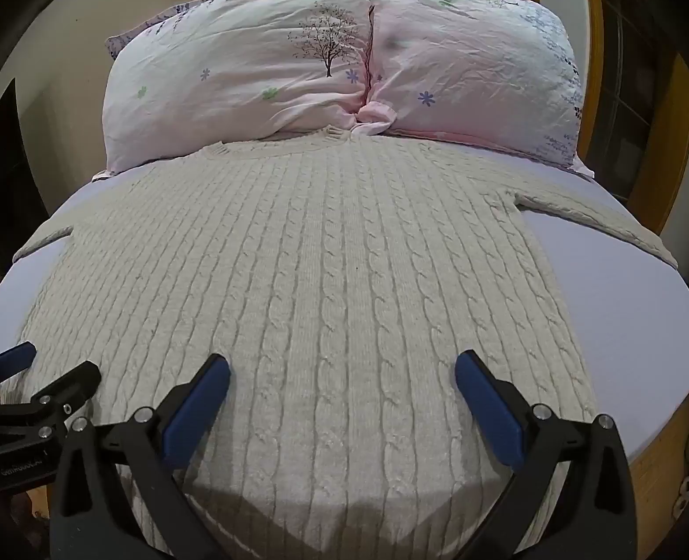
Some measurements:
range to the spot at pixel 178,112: 323 millimetres
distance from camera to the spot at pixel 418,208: 221 millimetres
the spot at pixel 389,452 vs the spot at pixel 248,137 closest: the spot at pixel 389,452
